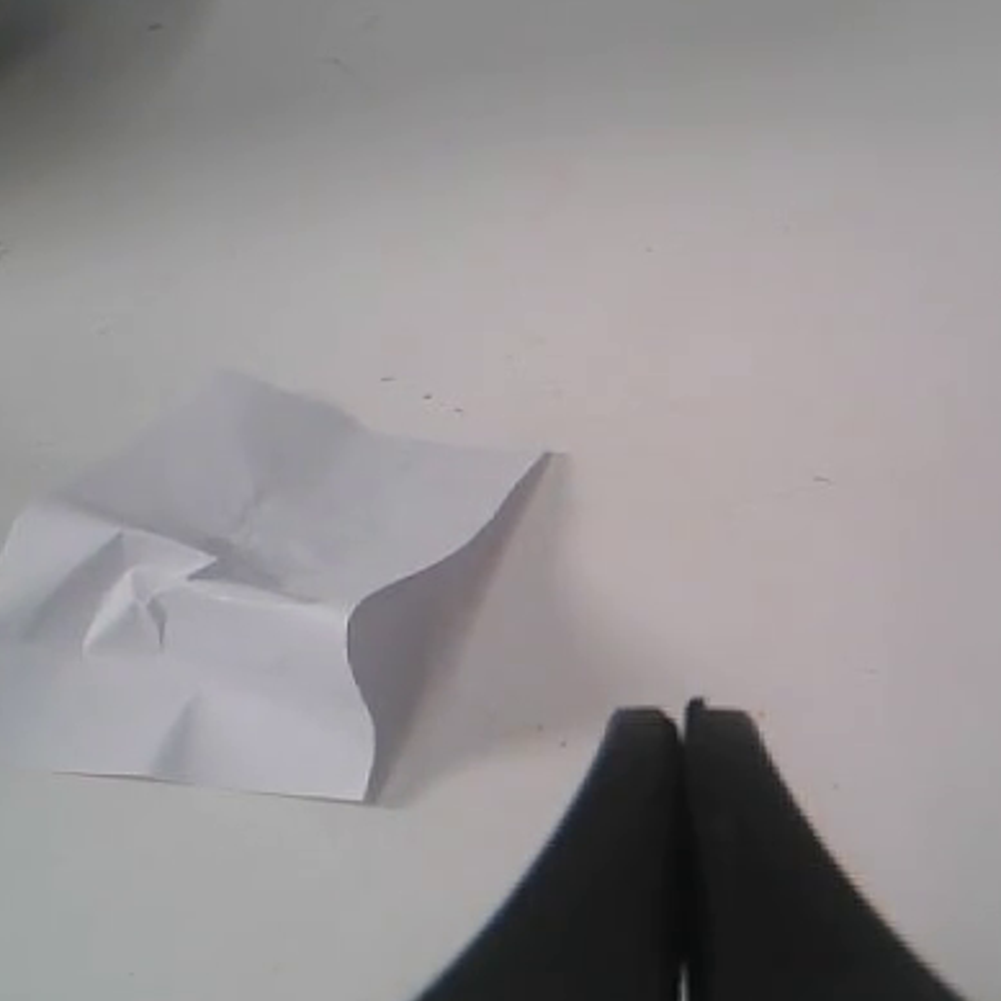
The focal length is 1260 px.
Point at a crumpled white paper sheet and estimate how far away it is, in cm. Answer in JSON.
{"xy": [235, 582], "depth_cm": 29.0}
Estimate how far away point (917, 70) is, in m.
0.520
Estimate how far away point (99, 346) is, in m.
0.404
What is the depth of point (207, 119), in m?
0.517
